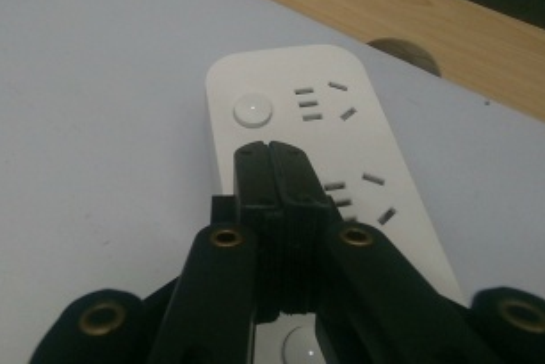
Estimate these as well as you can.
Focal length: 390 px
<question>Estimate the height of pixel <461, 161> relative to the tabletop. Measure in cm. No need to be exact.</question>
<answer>~0 cm</answer>
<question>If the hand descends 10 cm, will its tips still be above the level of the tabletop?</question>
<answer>no</answer>
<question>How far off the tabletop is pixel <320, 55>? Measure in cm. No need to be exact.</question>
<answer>~3 cm</answer>
